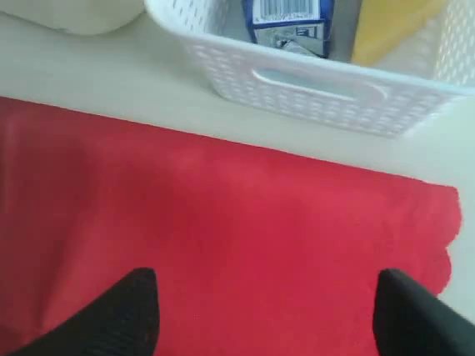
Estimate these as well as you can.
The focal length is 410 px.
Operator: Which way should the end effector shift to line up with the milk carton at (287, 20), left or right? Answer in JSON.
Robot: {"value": "right"}
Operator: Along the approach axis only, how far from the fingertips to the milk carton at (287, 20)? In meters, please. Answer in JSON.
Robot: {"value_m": 0.119}
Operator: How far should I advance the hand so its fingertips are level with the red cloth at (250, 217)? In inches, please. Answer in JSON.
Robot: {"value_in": 4.3}
